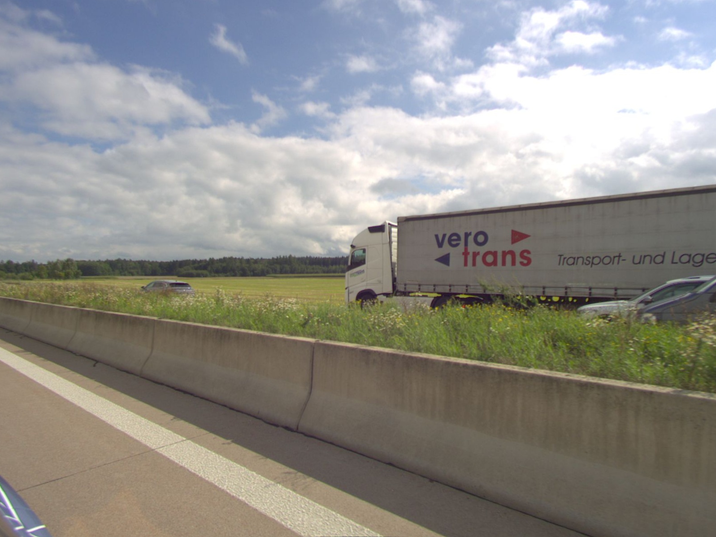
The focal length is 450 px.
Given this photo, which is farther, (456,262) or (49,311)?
(456,262)

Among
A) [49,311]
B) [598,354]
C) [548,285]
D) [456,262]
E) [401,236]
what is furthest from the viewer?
[401,236]

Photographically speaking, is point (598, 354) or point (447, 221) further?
point (447, 221)

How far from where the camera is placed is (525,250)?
14382mm

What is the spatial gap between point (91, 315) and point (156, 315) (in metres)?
1.87

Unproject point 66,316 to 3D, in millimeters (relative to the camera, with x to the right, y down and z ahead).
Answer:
(-6073, 970, 9281)

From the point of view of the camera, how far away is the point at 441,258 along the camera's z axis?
53.8 ft

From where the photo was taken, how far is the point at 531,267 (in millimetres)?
14249

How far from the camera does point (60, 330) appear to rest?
9421 mm

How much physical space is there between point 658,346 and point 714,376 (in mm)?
939

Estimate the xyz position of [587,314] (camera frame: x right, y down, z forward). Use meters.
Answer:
(2.14, 0.42, 4.20)

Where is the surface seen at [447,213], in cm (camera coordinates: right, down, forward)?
(328, -195, 1631)

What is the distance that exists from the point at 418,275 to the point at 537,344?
13066 millimetres

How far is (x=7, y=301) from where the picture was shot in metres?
13.0

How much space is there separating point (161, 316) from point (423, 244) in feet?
36.8

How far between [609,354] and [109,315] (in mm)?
7622

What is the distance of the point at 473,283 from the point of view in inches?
617

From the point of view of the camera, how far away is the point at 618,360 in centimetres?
307

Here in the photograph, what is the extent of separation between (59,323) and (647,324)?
10.6 m

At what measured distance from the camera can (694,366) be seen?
9.48ft

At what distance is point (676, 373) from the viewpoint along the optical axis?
8.66ft

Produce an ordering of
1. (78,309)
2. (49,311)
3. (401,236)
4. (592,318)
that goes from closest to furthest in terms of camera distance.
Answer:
(592,318) → (78,309) → (49,311) → (401,236)

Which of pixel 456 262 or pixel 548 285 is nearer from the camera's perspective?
pixel 548 285
